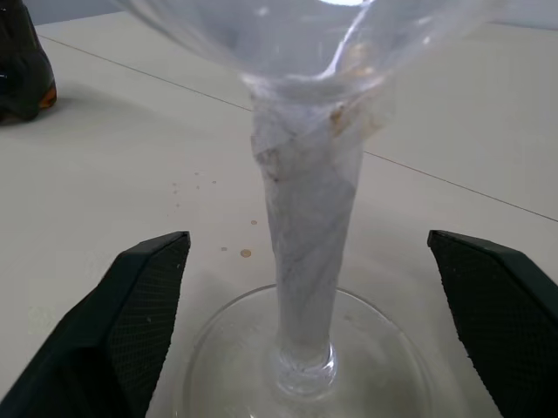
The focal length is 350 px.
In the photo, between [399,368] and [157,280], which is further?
[399,368]

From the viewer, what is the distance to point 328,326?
3.21 inches

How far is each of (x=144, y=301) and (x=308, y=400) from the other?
0.060 meters

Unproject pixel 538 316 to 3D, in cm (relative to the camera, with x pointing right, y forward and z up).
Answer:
(4.7, 6.2, -2.0)

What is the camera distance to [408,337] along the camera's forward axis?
0.115 meters

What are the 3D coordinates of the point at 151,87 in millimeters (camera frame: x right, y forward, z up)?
(-113, 318, 106)

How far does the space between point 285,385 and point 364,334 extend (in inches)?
1.25

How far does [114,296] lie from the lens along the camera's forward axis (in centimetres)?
6.3

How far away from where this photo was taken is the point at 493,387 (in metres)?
0.072

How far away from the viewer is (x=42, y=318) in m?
0.126

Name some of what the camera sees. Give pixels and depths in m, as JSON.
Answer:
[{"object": "thin stem", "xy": [305, 262], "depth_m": 0.066}]

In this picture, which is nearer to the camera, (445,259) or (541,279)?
(541,279)

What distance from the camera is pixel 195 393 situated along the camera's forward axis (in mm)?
101

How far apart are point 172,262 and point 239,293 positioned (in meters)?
0.046

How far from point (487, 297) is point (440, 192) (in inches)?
4.88

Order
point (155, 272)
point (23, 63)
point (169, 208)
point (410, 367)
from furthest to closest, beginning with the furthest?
point (23, 63)
point (169, 208)
point (410, 367)
point (155, 272)

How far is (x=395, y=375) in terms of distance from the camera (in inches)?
4.17

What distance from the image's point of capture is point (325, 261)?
0.066 m
